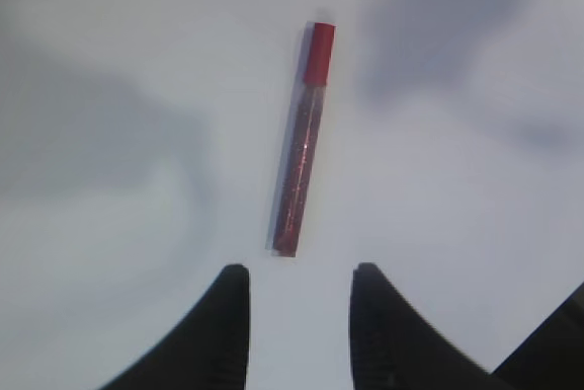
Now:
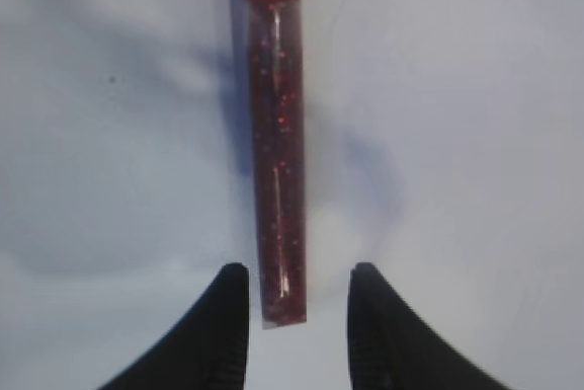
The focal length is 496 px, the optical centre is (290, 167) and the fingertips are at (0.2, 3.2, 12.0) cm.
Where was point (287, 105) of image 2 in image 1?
[311, 133]
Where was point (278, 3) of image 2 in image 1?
[317, 87]
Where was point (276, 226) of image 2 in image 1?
[295, 189]
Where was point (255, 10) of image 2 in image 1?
[306, 88]
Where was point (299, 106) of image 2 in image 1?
[315, 135]
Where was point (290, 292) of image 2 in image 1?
[291, 232]
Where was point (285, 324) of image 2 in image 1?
[284, 255]
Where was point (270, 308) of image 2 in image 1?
[279, 239]
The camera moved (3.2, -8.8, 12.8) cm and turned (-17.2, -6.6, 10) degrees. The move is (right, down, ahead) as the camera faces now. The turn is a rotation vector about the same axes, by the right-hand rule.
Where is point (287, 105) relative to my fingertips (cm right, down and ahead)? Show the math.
In image 1: (311, 133)
Lens distortion: small
Without the rotation = (311, 133) rotated by (17.2, 6.6, -10) degrees = (352, -34)
Parallax in y = -34 - 105 = -139 px
Pixels from centre = -34 - 167 = -201 px
Depth = (focal length * move down - pixels from centre * move ahead) / parallax = (496 * (-8.8) - (-201) * 12.8) / (-139) = (-4364.8 - (-2572.8)) / (-139) = -1792 / (-139) = 12.9 cm
Right of the camera = (x - centre x) * depth / focal length = (287 - 290) * 12.9 / 496 = -0.1 cm
Down from the camera = (y - centre y) * depth / focal length = (105 - 167) * 12.9 / 496 = -1.6 cm
From the fingertips = (right, down, depth) - fingertips = (-0.1, -1.6, 12.9) - (0.2, 3.2, 12.0) = (-0.3, -4.8, 0.9) cm
Between the fingers? no
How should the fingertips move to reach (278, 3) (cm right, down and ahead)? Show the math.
In image 1: (317, 87)
Lens distortion: small
Without the rotation = (317, 87) rotated by (17.2, 6.6, -10) degrees = (351, -90)
Parallax in y = -90 - 3 = -93 px
Pixels from centre = -90 - 167 = -257 px
Depth = (focal length * move down - pixels from centre * move ahead) / parallax = (496 * (-8.8) - (-257) * 12.8) / (-93) = (-4364.8 - (-3289.6)) / (-93) = -1075.2 / (-93) = 11.6 cm
Right of the camera = (x - centre x) * depth / focal length = (278 - 290) * 11.6 / 496 = -0.3 cm
Down from the camera = (y - centre y) * depth / focal length = (3 - 167) * 11.6 / 496 = -3.8 cm
From the fingertips = (right, down, depth) - fingertips = (-0.3, -3.8, 11.6) - (0.2, 3.2, 12.0) = (-0.5, -7.0, -0.4) cm
Between the fingers? no
